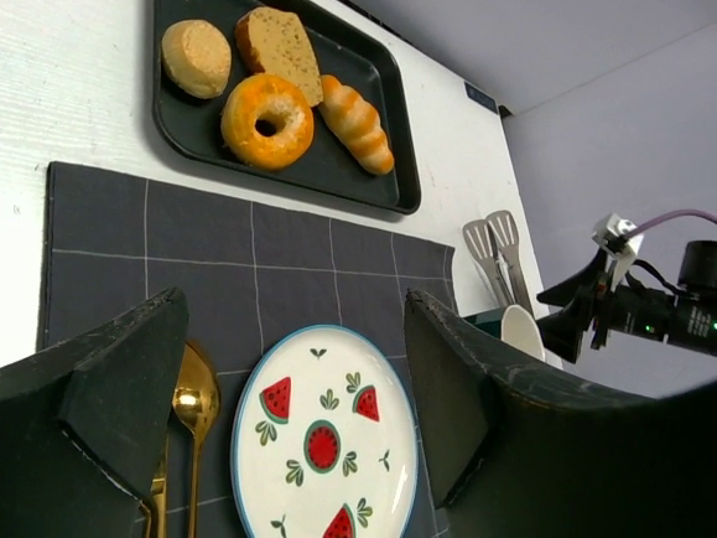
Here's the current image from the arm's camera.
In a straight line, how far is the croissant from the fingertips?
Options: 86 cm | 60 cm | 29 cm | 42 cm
42 cm
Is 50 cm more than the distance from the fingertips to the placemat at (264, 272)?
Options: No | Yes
Yes
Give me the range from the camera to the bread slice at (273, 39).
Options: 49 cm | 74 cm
49 cm
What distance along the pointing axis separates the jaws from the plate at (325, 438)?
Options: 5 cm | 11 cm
5 cm
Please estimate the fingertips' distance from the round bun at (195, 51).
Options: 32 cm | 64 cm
32 cm
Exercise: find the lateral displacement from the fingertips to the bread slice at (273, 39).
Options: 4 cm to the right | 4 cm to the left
4 cm to the left
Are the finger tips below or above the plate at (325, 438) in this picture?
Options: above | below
above
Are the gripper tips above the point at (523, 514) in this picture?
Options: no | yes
yes
